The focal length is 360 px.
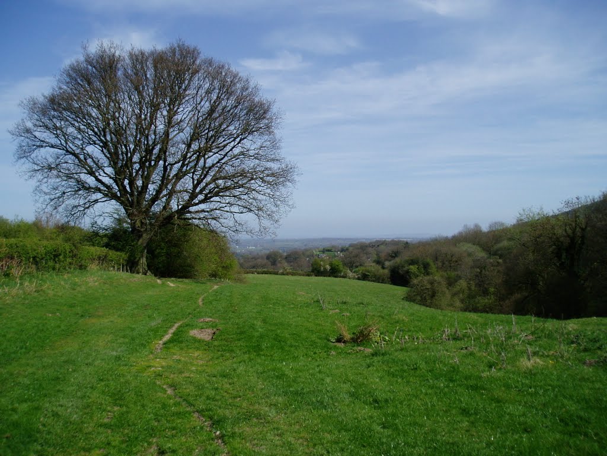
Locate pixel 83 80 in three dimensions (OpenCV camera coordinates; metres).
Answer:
(-15.79, -10.59, 26.00)

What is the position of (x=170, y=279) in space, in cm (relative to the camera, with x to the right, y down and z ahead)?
(-1073, 418, 2916)

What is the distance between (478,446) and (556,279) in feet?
93.2

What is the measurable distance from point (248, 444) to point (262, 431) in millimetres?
450

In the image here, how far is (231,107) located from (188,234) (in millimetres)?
11899

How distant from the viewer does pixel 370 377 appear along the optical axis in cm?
852

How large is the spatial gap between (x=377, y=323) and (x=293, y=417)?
793 cm

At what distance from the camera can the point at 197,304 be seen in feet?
61.2

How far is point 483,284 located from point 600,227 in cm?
1339

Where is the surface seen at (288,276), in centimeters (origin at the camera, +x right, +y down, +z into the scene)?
(-282, 903, 6756)

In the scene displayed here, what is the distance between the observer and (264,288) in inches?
1001

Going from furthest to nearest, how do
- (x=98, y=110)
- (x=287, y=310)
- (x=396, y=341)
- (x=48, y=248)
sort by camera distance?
(x=98, y=110)
(x=48, y=248)
(x=287, y=310)
(x=396, y=341)

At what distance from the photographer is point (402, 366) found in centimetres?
905

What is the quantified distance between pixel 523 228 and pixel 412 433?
34241 millimetres

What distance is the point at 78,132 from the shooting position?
26.2 meters

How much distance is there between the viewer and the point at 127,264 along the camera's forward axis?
96.7 ft

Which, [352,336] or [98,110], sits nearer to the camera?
[352,336]

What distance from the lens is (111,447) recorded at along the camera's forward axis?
5648mm

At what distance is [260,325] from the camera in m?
14.1

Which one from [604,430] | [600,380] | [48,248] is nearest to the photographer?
[604,430]

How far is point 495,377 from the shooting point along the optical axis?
7.55 meters

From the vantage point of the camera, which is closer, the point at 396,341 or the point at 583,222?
the point at 396,341

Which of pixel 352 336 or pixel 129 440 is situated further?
pixel 352 336
